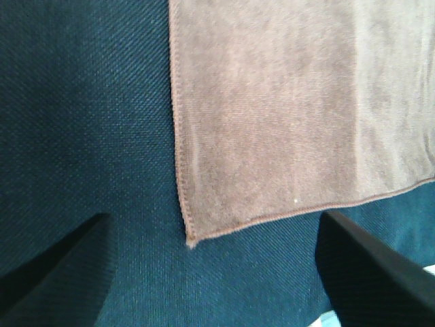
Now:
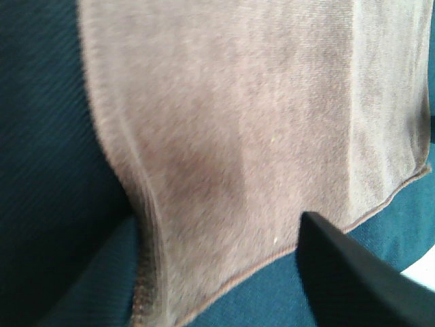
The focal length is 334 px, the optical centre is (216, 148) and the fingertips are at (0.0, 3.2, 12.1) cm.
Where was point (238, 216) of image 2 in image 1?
[262, 174]
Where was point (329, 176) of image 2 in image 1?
[340, 158]
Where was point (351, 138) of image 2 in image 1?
[359, 131]
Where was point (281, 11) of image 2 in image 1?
[298, 34]
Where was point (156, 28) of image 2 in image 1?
[211, 43]
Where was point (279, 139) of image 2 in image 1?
[297, 125]
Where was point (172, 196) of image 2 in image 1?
[218, 151]
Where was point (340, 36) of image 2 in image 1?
[345, 52]
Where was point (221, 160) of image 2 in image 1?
[250, 131]
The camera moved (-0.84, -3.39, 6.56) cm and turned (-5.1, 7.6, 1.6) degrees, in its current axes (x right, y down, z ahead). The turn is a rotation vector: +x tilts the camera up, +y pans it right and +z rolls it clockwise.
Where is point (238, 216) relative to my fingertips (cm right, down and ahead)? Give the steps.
Match in image 1: (262, 174)
Lens distortion: small
Without the rotation = (262, 174) rotated by (5.1, -7.6, -1.6) degrees = (218, 143)
Disparity in y = 143 - 216 = -73 px
Pixels from centre = 143 - 148 = -5 px
Depth = (focal length * move down - pixels from centre * move ahead) / disparity = (334 * (-3.39) - (-5) * 6.56) / (-73) = (-1132.26 - (-32.8)) / (-73) = -1099.46 / (-73) = 15.1 cm
Right of the camera = (x - centre x) * depth / focal length = (238 - 216) * 15.1 / 334 = 1.0 cm
Down from the camera = (y - centre y) * depth / focal length = (216 - 148) * 15.1 / 334 = 3.1 cm
From the fingertips = (right, down, depth) - fingertips = (1.0, 3.1, 15.1) - (0.0, 3.2, 12.1) = (1.0, -0.1, 3.0) cm
Between the fingers? no
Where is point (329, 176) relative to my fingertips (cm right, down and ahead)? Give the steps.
Match in image 1: (340, 158)
Lens distortion: small
Without the rotation = (340, 158) rotated by (5.1, -7.6, -1.6) degrees = (292, 126)
Disparity in y = 126 - 176 = -50 px
Pixels from centre = 126 - 148 = -22 px
Depth = (focal length * move down - pixels from centre * move ahead) / disparity = (334 * (-3.39) - (-22) * 6.56) / (-50) = (-1132.26 - (-144.32)) / (-50) = -987.94 / (-50) = 19.8 cm
Right of the camera = (x - centre x) * depth / focal length = (329 - 216) * 19.8 / 334 = 6.7 cm
Down from the camera = (y - centre y) * depth / focal length = (176 - 148) * 19.8 / 334 = 1.7 cm
From the fingertips = (right, down, depth) - fingertips = (6.7, 1.7, 19.8) - (0.0, 3.2, 12.1) = (6.7, -1.5, 7.7) cm
Between the fingers? no
